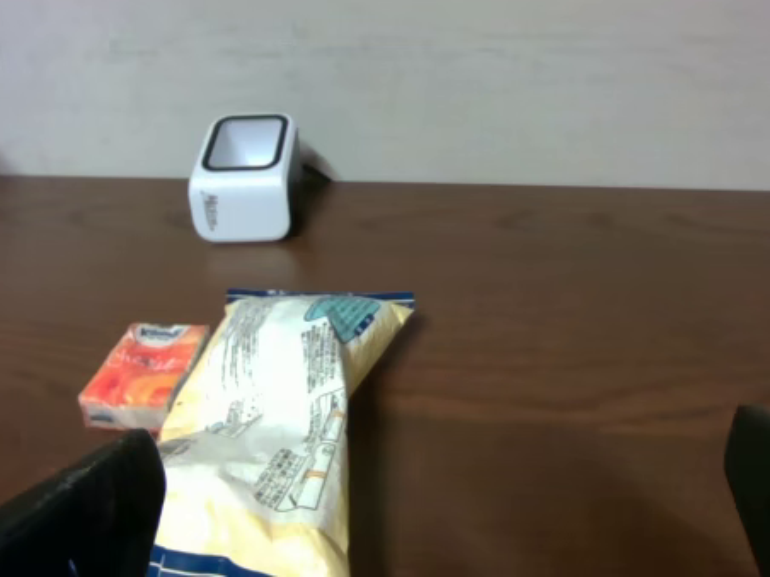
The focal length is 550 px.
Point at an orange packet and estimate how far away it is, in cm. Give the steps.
Pixel: (147, 366)
Edges: (111, 428), (165, 325)
Span in the image = √((165 - 111)² + (428 - 325)²) = 116 px
Real span ≈ 7.0 cm
Distance = focal length · real span / span in the image = 550 · 7.0 / 116 = 33.2 cm
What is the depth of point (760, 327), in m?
0.380
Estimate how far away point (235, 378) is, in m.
0.292
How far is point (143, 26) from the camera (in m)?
0.543
